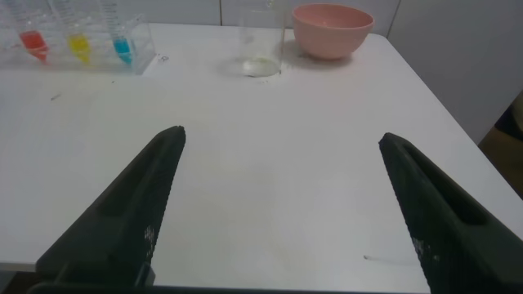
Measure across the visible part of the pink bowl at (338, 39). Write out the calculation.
Physical size ~ 12.8 cm
Edge pixels: (294, 31), (369, 31)
Size in pixels = 369 - 294 = 75 px
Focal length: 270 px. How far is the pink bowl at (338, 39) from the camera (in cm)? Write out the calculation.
Distance from the camera = focal length * physical size / size in pixels = 270 * 12.8 / 75 = 46.1 cm
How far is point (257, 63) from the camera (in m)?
0.469
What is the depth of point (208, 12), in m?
0.612
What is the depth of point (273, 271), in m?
0.212
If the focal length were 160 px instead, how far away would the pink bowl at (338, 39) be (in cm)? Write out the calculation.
Distance from the camera = focal length * physical size / size in pixels = 160 * 12.8 / 75 = 27.3 cm
